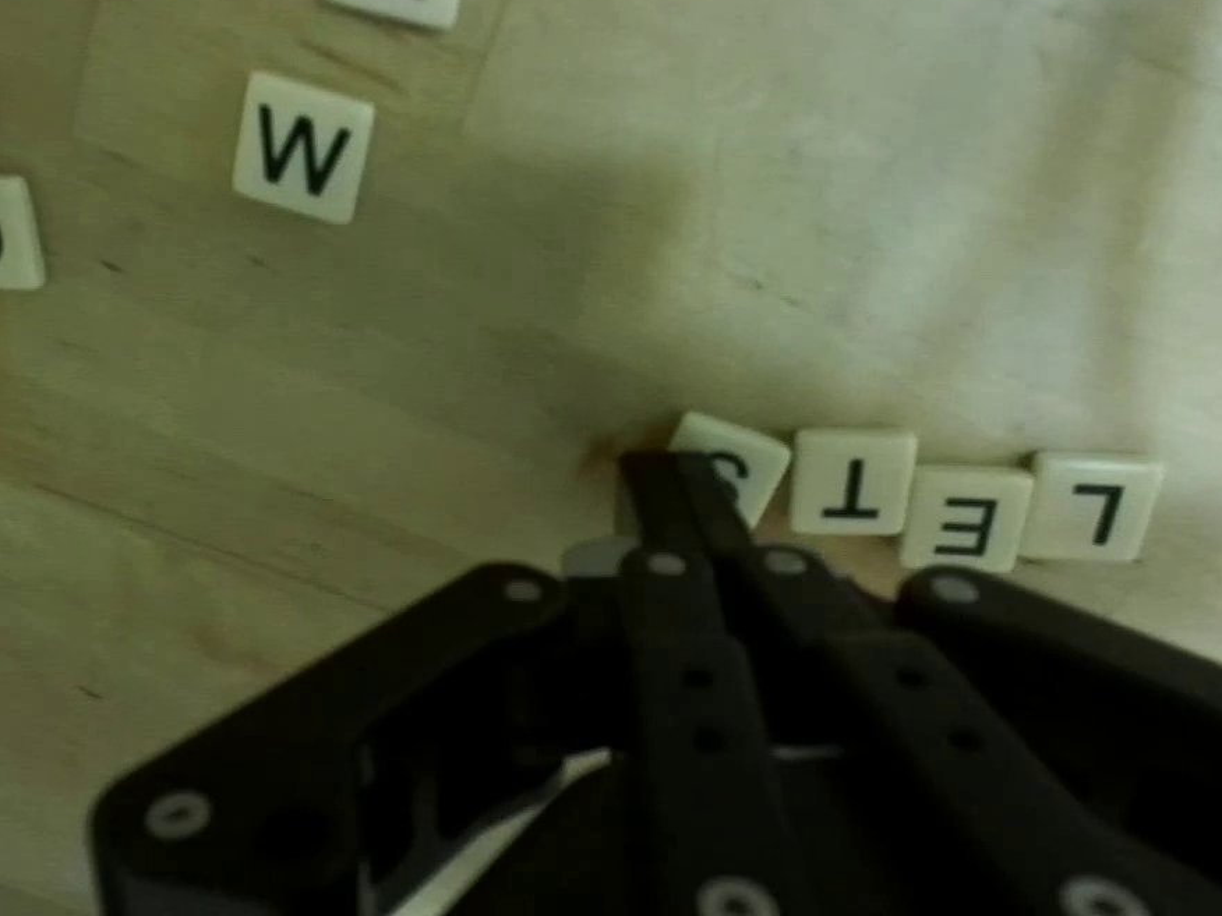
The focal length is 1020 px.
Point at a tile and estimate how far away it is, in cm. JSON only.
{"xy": [1097, 492], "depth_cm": 16.6}
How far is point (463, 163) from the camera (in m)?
0.155
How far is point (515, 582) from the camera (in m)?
0.119
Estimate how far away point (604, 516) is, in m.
0.181
